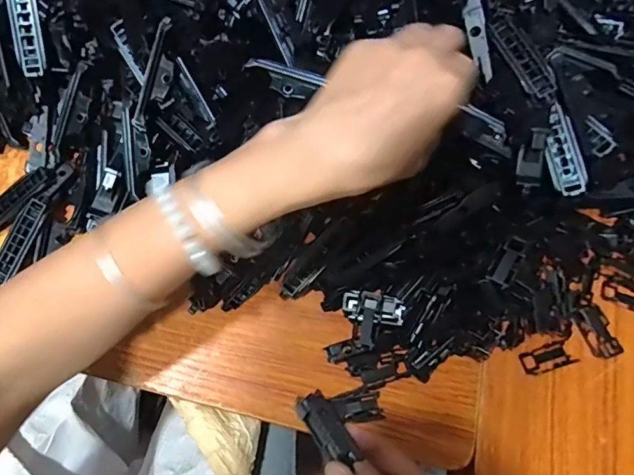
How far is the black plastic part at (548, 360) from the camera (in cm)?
35.2
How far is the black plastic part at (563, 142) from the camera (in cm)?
32.0
